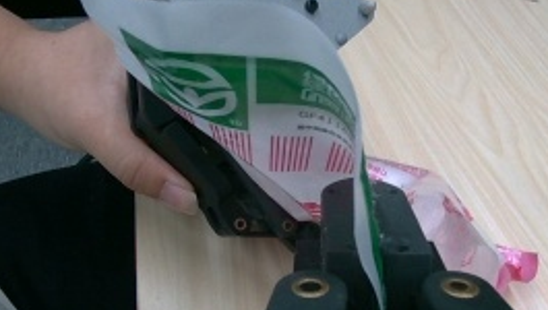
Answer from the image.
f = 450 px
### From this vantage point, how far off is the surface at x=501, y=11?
41.6 cm

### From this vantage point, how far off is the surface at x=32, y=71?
21.1 cm

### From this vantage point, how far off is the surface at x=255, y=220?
19.8 cm

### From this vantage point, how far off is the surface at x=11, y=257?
33.8 cm

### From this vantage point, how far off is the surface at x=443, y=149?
29.4 cm

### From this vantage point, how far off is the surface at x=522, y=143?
29.9 cm

